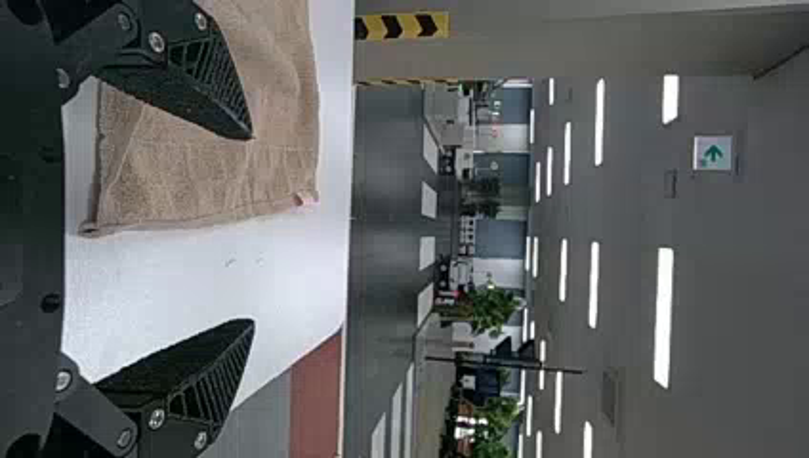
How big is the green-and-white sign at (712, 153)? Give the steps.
Actual size ≈ 23.7 cm
Edges: (693, 153), (731, 153)
Apparent size = 731 - 693 = 38 px
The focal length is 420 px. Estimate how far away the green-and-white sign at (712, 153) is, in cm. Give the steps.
Depth = focal length · actual size / apparent size = 420 · 23.7 / 38 = 261.9 cm
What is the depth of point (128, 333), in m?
0.277
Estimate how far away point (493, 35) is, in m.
2.243
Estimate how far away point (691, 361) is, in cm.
326.6
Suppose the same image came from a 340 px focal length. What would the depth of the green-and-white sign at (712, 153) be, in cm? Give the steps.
Depth = focal length · actual size / apparent size = 340 · 23.7 / 38 = 212.1 cm
